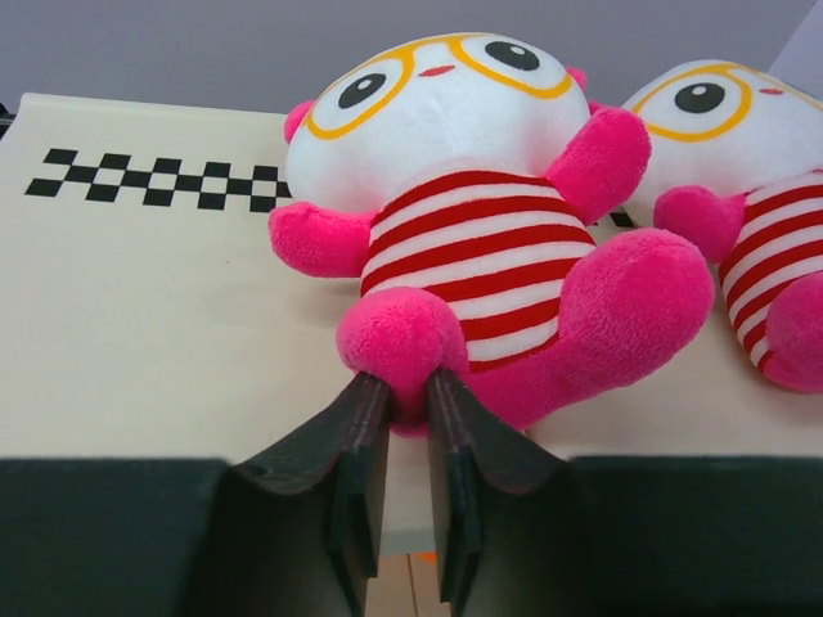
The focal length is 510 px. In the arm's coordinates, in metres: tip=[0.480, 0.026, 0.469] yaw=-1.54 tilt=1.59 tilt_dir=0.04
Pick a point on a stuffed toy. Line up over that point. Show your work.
Stuffed toy: pixel (453, 167)
Spot straight below the gripper: (399, 370)
Gap right in the picture ≈ 0.015 m
Gap up in the picture ≈ 0.068 m
Picture right, in the arm's axes = (cos(yaw), sin(yaw)) = (cos(-1.54), sin(-1.54)) = (0.031, -1.000)
Picture up, in the arm's axes = (-sin(yaw), cos(yaw)) = (1.000, 0.031)
Move = gap right × picture right + gap up × picture up = 0.015 × (0.031, -1.000) + 0.068 × (1.000, 0.031) = (0.068, -0.013) m
Target = tip + move = (0.480, 0.026) + (0.068, -0.013) = (0.548, 0.013) m
Distance to move = √(0.068² + (-0.013)²) = 0.069 m
Lined up before the move (within 0.02 m)? 0.069 ≥ 0.02, so no
